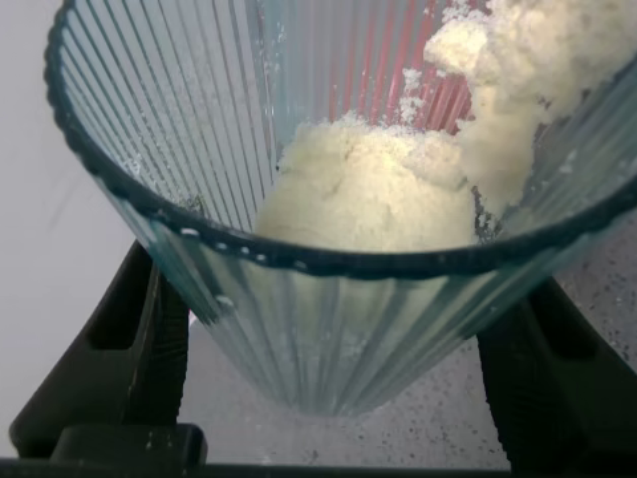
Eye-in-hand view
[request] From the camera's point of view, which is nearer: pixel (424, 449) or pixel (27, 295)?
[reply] pixel (424, 449)
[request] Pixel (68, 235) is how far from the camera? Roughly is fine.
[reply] 0.46 meters
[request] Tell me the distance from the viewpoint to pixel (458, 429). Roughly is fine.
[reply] 0.30 meters
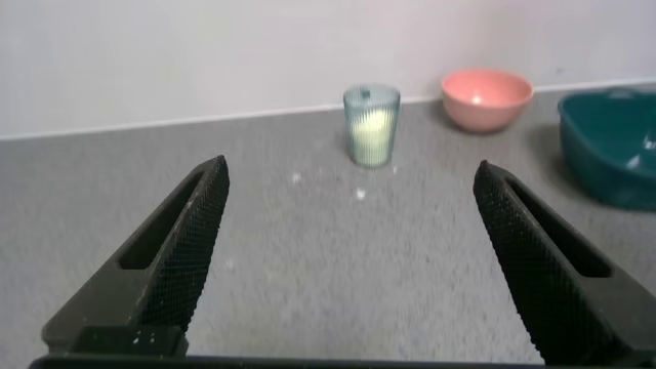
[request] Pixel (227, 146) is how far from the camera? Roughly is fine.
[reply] 0.62 meters
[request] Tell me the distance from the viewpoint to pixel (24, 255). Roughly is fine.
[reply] 0.45 meters
